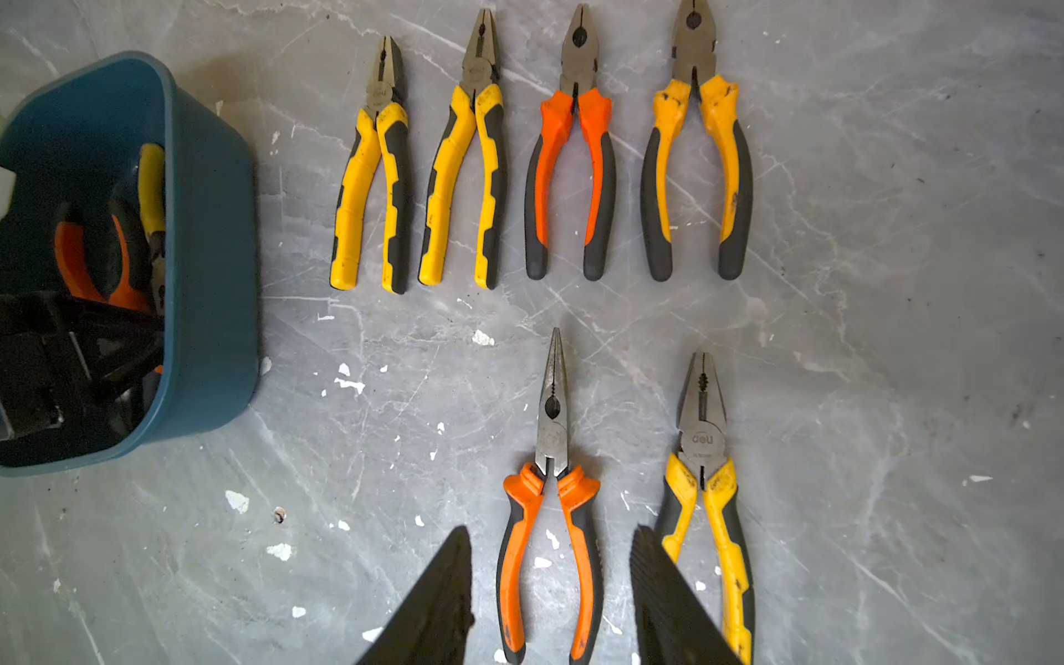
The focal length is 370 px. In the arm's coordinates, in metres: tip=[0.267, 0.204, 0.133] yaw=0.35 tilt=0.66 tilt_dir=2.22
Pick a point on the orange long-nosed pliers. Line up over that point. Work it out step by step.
Orange long-nosed pliers: at (553, 438)
Where the gripper would land: (592, 465)
Error right in the picture: about -0.019 m
Error up in the picture: about 0.015 m
Picture right, in the arm's axes = (cos(yaw), sin(yaw)) = (cos(0.35), sin(0.35)) = (0.939, 0.343)
Picture up, in the arm's axes = (-sin(yaw), cos(yaw)) = (-0.343, 0.939)
Move = error right * picture right + error up * picture up = -0.019 * (0.939, 0.343) + 0.015 * (-0.343, 0.939) = (-0.023, 0.008) m
Target = tip + move = (0.267, 0.204) + (-0.023, 0.008) = (0.244, 0.212) m
Distance to move = sqrt((-0.023)^2 + 0.008^2) = 0.024 m
Lined up to begin with (within 0.02 m)? 0.024 >= 0.02, so no
